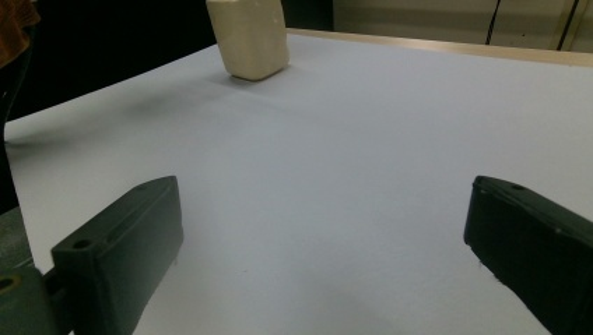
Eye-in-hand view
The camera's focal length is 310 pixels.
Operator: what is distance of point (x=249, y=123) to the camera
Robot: The estimated depth of point (x=249, y=123) from the camera is 13.6 inches.
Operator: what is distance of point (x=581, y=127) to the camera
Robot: The estimated depth of point (x=581, y=127) from the camera is 9.8 inches.
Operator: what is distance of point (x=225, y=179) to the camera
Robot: The estimated depth of point (x=225, y=179) from the camera is 10.7 inches.
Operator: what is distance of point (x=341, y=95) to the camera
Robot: The estimated depth of point (x=341, y=95) from the camera is 14.4 inches.
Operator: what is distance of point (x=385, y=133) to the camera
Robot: The estimated depth of point (x=385, y=133) from the camera is 11.3 inches.
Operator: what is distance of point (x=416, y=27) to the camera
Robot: The estimated depth of point (x=416, y=27) from the camera is 56.1 inches.
